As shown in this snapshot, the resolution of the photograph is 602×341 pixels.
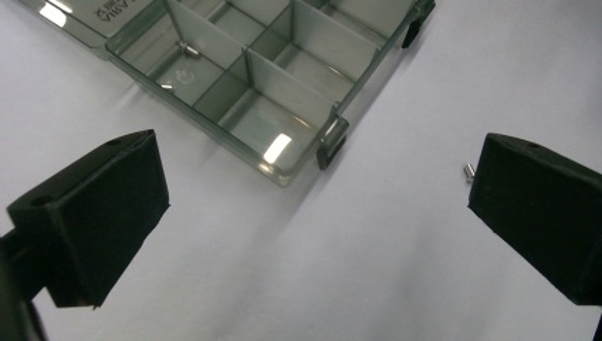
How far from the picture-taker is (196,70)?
21.8 centimetres

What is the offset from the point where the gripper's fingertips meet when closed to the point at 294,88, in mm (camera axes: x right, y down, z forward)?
(-9, -44, 76)

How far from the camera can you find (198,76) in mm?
217

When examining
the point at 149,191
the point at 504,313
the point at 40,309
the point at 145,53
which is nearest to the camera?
the point at 149,191

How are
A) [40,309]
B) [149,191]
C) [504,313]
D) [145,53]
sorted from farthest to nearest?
[145,53] > [504,313] > [40,309] > [149,191]

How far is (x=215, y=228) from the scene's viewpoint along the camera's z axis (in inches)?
7.40

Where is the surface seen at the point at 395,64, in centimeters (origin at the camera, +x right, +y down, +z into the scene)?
(7.2, -8.1, 23.4)

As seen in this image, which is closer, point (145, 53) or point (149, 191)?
point (149, 191)

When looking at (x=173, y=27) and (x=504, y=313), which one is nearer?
(x=504, y=313)

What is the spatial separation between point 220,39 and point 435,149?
16.0cm

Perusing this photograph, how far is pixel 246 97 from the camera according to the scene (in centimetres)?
21.4

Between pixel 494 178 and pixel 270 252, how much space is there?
13.5 centimetres

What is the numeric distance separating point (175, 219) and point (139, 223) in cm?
12.2

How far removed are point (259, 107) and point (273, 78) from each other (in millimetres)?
30

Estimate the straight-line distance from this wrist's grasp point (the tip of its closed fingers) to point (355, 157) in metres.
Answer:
0.106

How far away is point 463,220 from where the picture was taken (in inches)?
7.97

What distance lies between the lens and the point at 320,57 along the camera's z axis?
226mm

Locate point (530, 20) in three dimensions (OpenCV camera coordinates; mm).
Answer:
(195, -128, 260)

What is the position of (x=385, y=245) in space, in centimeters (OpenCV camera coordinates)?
(5.3, 4.7, 19.3)

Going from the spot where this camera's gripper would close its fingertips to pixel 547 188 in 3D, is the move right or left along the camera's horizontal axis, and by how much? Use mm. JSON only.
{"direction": "right", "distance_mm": 50}

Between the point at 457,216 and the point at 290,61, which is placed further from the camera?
the point at 290,61

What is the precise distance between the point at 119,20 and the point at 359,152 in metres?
0.183

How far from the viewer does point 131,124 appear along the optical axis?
20.3 centimetres

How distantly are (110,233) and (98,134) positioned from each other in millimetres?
166

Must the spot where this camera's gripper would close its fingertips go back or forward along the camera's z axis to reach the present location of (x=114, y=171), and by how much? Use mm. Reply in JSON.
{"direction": "back", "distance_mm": 42}

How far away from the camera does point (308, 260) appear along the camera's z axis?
0.187 m

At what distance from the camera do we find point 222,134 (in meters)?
0.165
